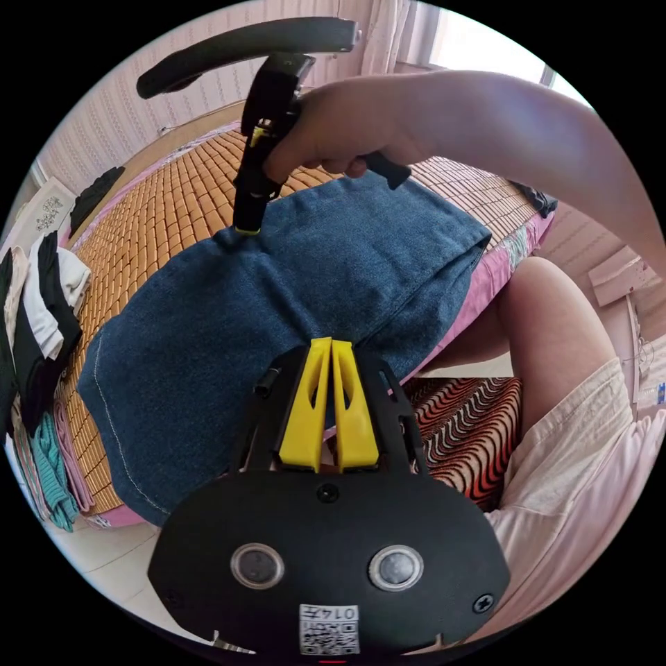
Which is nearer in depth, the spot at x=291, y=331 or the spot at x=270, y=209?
The spot at x=291, y=331.
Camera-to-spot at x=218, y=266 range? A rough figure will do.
Maybe 22 cm.
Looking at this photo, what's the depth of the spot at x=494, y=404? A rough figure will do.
It's roughly 25 cm from the lens.
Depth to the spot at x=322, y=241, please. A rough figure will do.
I'd say 25 cm.
